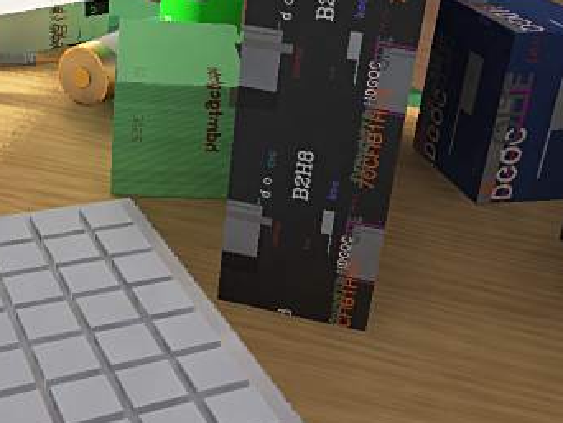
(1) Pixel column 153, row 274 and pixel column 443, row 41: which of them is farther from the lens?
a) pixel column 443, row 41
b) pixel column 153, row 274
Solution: a
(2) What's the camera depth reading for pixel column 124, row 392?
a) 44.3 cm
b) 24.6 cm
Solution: b
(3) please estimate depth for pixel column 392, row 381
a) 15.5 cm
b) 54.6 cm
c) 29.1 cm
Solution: c
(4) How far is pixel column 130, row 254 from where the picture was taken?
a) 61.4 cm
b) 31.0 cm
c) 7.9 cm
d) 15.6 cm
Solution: b
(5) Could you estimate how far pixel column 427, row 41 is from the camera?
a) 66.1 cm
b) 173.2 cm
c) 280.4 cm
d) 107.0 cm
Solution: c
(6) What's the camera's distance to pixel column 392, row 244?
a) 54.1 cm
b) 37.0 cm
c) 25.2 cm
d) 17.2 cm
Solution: b
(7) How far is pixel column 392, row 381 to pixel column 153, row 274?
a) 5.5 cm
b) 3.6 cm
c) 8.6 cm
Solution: c
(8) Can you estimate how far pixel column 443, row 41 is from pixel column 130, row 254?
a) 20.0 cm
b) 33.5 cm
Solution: a
